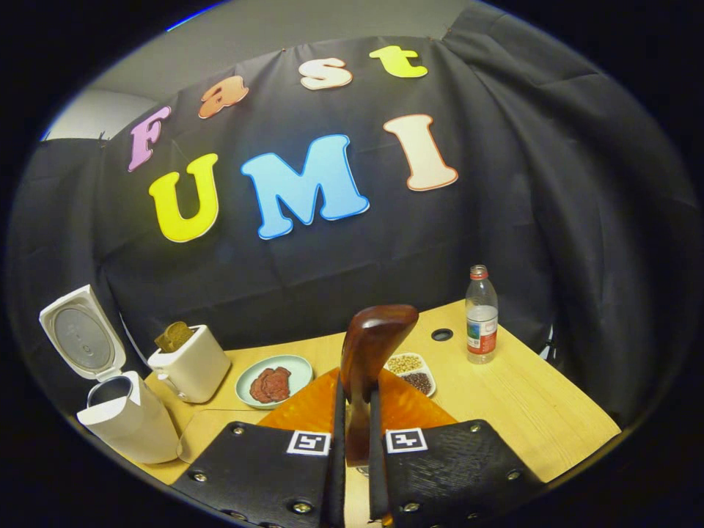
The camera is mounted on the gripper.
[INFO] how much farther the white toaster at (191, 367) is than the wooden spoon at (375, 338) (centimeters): 32
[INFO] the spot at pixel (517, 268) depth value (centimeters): 63
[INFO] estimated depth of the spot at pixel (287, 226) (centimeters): 74
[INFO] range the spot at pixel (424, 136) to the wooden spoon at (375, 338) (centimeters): 81
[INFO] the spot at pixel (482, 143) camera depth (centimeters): 60
